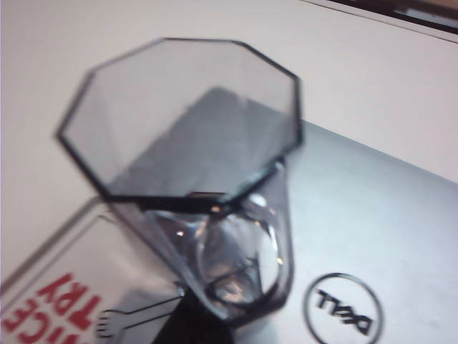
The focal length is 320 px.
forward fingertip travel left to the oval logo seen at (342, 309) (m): 0.05
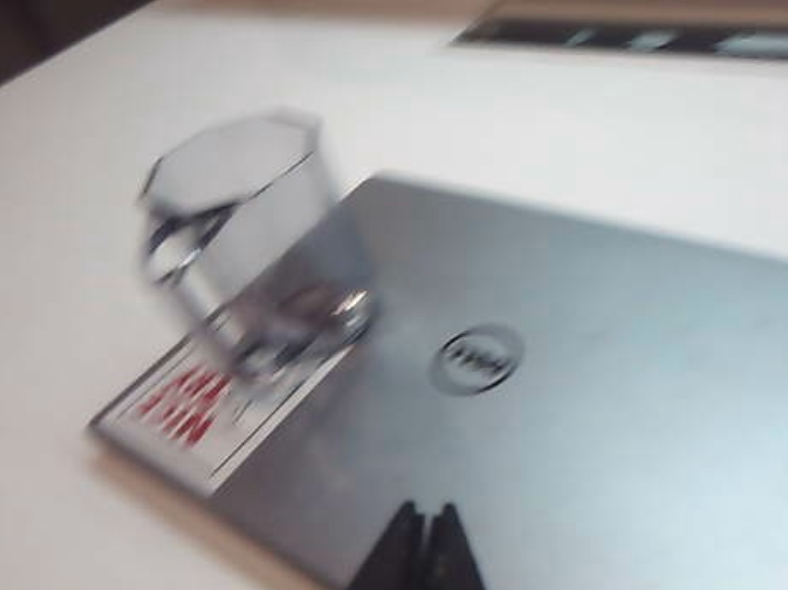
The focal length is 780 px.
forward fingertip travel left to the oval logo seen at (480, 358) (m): 0.22
